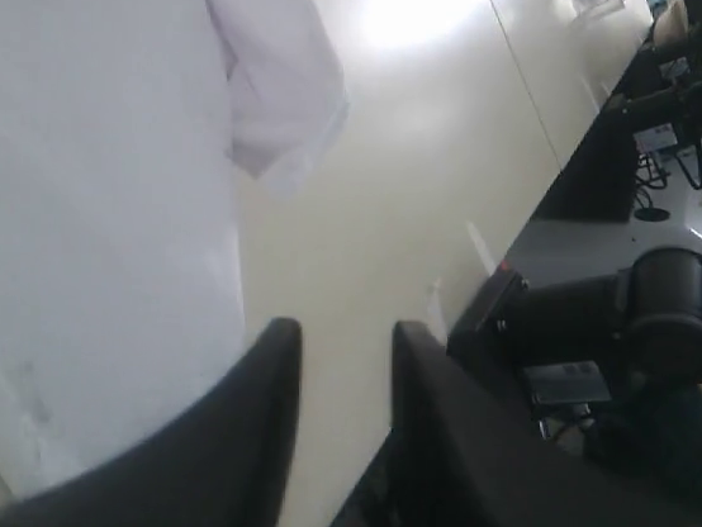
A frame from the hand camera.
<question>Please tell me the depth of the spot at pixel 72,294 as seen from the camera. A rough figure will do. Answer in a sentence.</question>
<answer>The camera is separated from the spot at pixel 72,294 by 266 millimetres.</answer>
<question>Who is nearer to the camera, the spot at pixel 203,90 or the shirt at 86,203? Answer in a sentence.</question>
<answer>In this photo, of the spot at pixel 203,90 and the shirt at 86,203, the one closer to the camera is the shirt at 86,203.</answer>
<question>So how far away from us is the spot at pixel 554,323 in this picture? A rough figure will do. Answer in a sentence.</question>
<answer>The estimated depth of the spot at pixel 554,323 from the camera is 489 millimetres.</answer>
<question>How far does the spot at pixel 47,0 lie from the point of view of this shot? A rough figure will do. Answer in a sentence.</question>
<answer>The camera is separated from the spot at pixel 47,0 by 289 millimetres.</answer>
